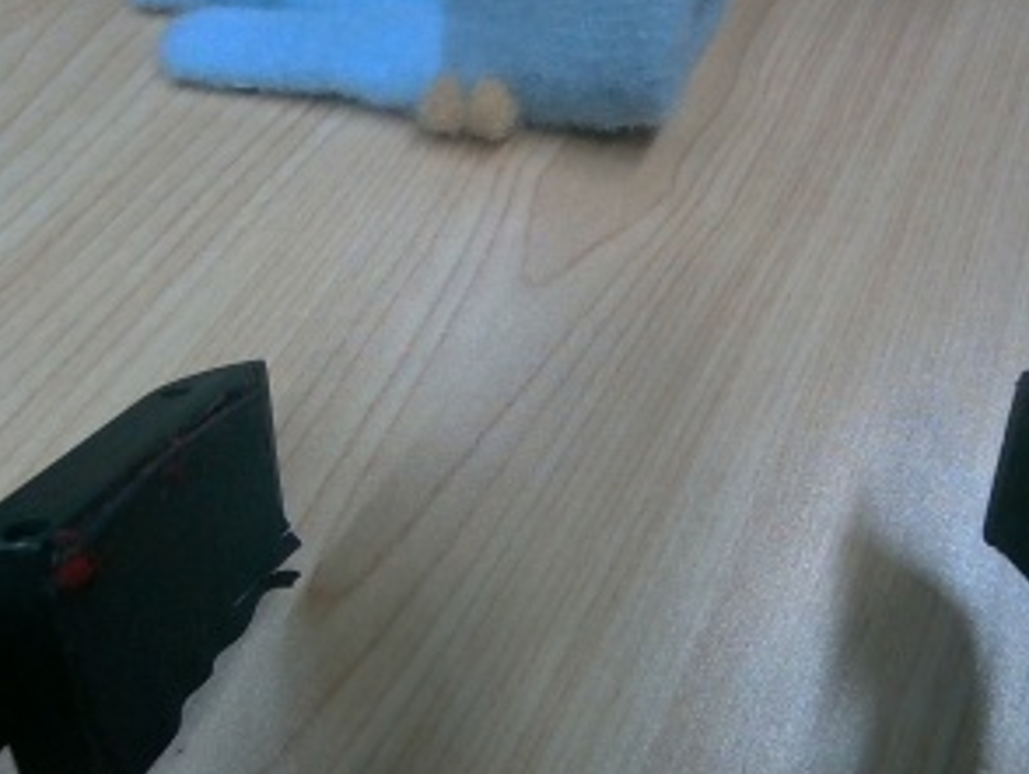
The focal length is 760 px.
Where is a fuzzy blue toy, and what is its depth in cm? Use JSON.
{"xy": [484, 40], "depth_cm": 13.9}
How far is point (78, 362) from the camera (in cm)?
12.1
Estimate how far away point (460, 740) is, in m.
0.094
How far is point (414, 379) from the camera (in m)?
0.119
